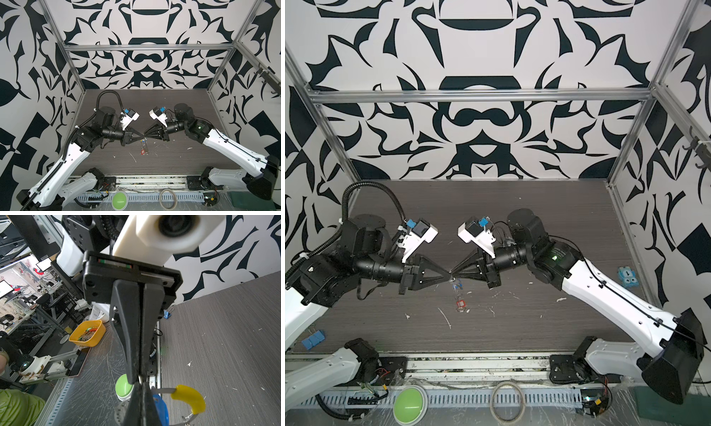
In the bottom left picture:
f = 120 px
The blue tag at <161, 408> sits 2.9cm from the gripper's fingertips.
